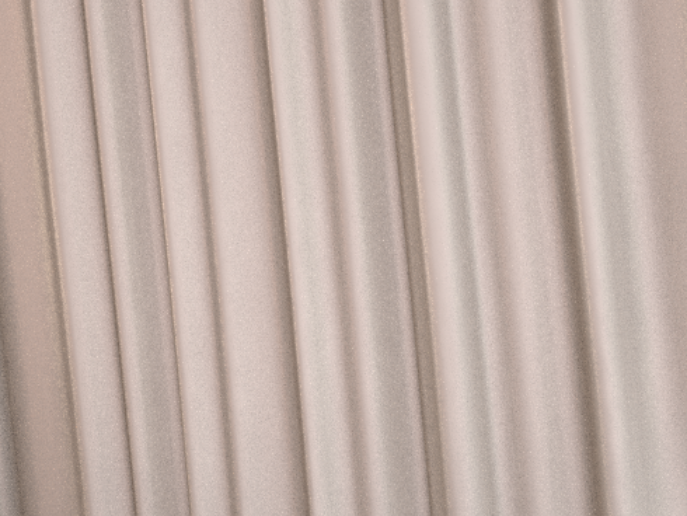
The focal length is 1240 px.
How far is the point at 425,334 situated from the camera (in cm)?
88

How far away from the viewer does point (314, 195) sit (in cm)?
92

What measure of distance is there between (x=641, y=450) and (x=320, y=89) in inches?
13.3

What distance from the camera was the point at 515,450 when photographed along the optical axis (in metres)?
0.87

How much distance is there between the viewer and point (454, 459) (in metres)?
0.86

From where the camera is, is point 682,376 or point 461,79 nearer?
point 682,376

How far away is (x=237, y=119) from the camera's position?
953 millimetres

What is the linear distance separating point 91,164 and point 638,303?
474mm

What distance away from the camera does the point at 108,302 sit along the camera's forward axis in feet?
3.42

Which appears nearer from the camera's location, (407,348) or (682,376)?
(682,376)

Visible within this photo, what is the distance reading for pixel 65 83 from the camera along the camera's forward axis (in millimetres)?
1034

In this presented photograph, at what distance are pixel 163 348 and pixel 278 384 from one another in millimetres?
126

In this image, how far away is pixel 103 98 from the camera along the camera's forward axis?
39.8 inches

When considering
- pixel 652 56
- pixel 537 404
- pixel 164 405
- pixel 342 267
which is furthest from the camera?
pixel 164 405

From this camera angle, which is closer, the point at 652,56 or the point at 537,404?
the point at 652,56

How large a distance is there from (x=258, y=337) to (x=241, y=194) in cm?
11

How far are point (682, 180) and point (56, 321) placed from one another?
0.55 meters

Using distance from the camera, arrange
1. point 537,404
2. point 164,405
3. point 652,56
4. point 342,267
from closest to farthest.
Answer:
point 652,56 < point 537,404 < point 342,267 < point 164,405

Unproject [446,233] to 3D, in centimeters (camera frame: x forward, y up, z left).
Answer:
(86, 2, -7)

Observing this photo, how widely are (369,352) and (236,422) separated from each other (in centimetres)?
13

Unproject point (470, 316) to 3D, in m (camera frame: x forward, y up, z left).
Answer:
(0.86, -0.04, -0.09)

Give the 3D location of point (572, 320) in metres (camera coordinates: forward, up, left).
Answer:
(0.84, -0.04, -0.15)

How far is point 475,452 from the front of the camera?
0.86 meters
